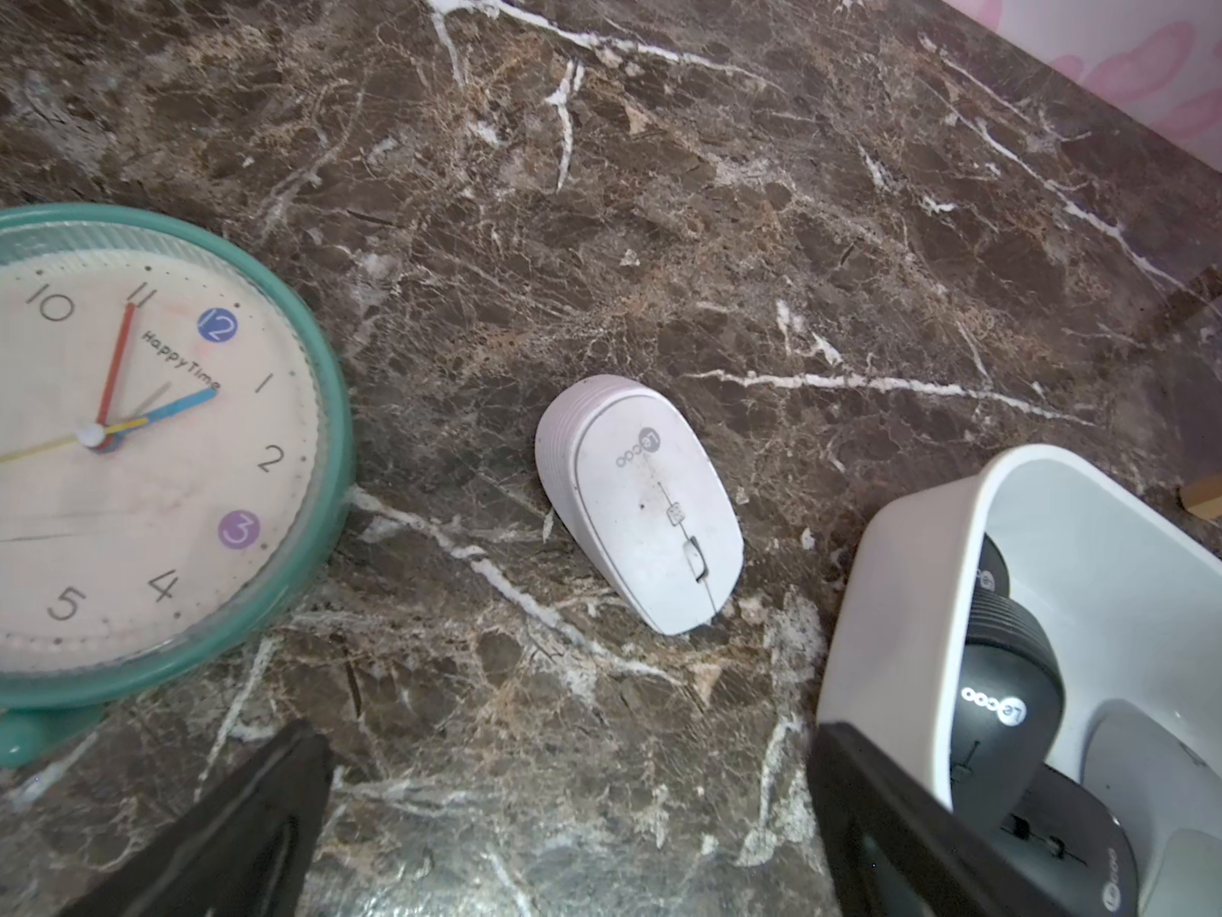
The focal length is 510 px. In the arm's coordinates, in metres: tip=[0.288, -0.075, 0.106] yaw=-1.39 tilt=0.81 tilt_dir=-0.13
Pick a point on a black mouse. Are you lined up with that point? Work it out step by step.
Black mouse: pixel (1010, 689)
Going straight down, the gripper lands at: (488, 687)
Error right in the picture: about 0.166 m
Error up in the picture: about -0.001 m
Picture right, in the arm's axes = (cos(yaw), sin(yaw)) = (cos(-1.39), sin(-1.39)) = (0.180, -0.984)
Picture up, in the arm's axes = (-sin(yaw), cos(yaw)) = (0.984, 0.180)
Move = error right * picture right + error up * picture up = 0.166 * (0.180, -0.984) + (-0.001) * (0.984, 0.180) = (0.029, -0.164) m
New position = tip + move = (0.288, -0.075) + (0.029, -0.164) = (0.317, -0.239) m
Length of the move = sqrt(0.029^2 + (-0.164)^2) = 0.167 m
Lined up (within 0.02 m)? 0.167 >= 0.02, so no
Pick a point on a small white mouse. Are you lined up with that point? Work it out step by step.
Small white mouse: pixel (634, 488)
Going straight down, the gripper lands at: (488, 687)
Error right in the picture: about 0.044 m
Error up in the picture: about 0.062 m
Picture right, in the arm's axes = (cos(yaw), sin(yaw)) = (cos(-1.39), sin(-1.39)) = (0.180, -0.984)
Picture up, in the arm's axes = (-sin(yaw), cos(yaw)) = (0.984, 0.180)
Move = error right * picture right + error up * picture up = 0.044 * (0.180, -0.984) + 0.062 * (0.984, 0.180) = (0.069, -0.032) m
New position = tip + move = (0.288, -0.075) + (0.069, -0.032) = (0.357, -0.107) m
Length of the move = sqrt(0.069^2 + (-0.032)^2) = 0.076 m
Lined up (within 0.02 m)? 0.076 >= 0.02, so no
